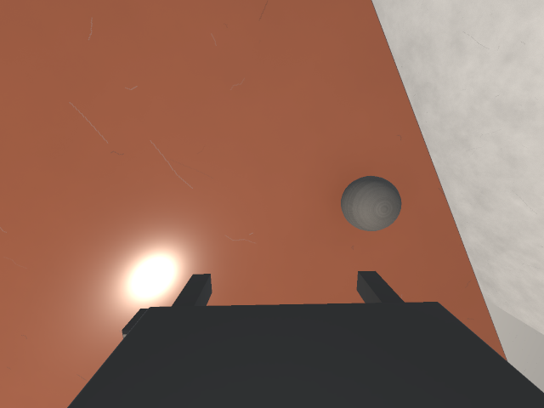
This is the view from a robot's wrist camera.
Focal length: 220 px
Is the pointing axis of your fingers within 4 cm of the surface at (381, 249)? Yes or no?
No
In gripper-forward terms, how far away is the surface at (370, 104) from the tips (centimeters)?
Approximately 7.6 cm
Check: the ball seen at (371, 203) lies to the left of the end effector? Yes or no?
No
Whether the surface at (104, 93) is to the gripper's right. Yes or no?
No
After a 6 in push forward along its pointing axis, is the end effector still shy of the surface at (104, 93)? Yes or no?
No
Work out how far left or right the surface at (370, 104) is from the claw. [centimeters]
Right 7.3 cm
